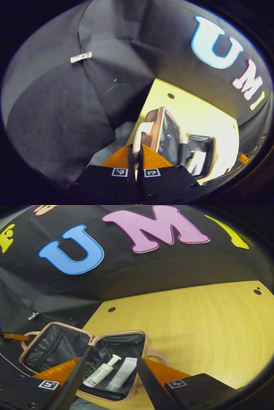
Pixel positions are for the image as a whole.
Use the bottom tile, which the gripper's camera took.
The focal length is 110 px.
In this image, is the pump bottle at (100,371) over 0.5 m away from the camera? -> No.
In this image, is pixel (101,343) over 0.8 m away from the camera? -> No.
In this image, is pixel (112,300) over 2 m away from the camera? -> No.
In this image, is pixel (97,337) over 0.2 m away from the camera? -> Yes.
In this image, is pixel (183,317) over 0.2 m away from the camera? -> Yes.
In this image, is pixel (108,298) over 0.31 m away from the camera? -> Yes.
